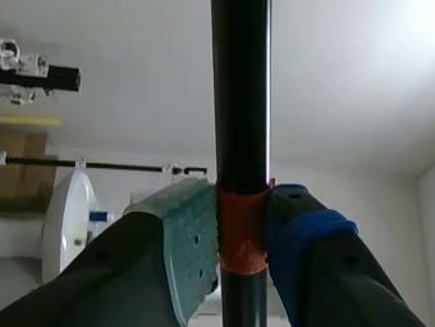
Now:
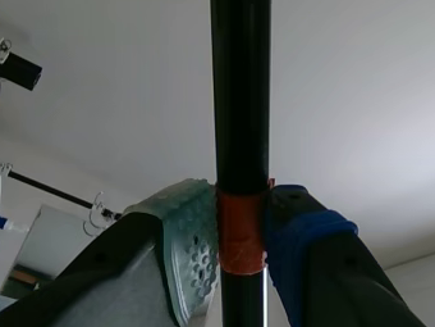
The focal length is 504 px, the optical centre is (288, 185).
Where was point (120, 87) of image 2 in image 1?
[149, 61]
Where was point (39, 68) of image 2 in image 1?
[76, 70]
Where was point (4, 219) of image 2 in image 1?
[105, 213]
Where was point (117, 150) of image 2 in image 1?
[172, 121]
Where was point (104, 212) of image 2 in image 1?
[173, 170]
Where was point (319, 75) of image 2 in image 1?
out of view
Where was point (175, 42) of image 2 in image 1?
out of view
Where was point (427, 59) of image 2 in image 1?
out of view
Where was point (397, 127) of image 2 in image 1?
out of view
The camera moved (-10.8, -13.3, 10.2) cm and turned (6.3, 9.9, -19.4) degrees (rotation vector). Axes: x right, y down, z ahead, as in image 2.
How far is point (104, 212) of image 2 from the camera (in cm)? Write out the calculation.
Match in image 1: (173, 170)
Lens distortion: small
Corrected for the turn = (173, 170) rotated by (-6.3, -9.9, 19.4) degrees = (81, 171)
Disparity in y = 171 - 212 = -41 px
Pixels from centre = 171 - 185 = -14 px
Depth = (focal length × move down - pixels from centre × move ahead) / disparity = (504 × (-13.3) - (-14) × 10.2) / (-41) = (-6703.2 - (-142.8)) / (-41) = -6560.4 / (-41) = 160.0 cm
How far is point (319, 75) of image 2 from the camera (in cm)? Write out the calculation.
Match in image 1: out of view, so can't triangulate
Depth ≈ 149.8 cm
